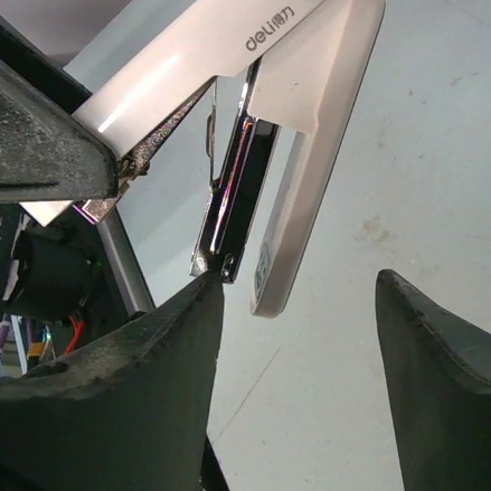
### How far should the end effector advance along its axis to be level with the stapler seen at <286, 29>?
That'd be 3.5 centimeters.

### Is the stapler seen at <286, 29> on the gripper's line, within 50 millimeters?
no

